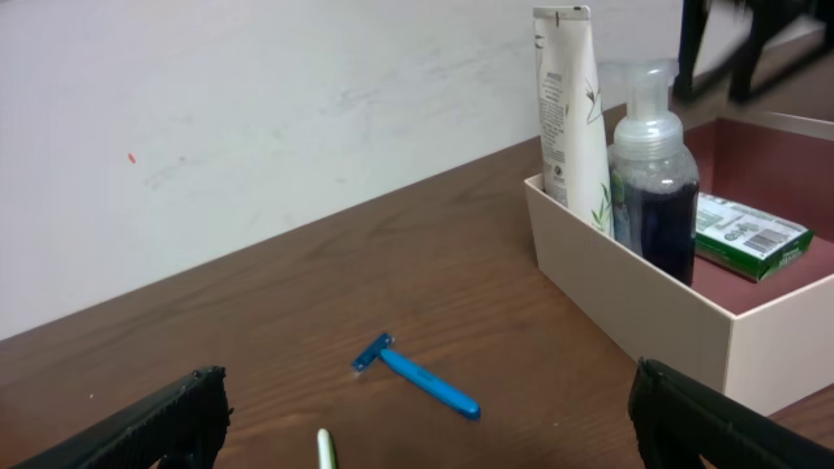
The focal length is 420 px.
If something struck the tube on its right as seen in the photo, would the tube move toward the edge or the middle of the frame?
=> the middle
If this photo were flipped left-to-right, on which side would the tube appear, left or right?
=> left
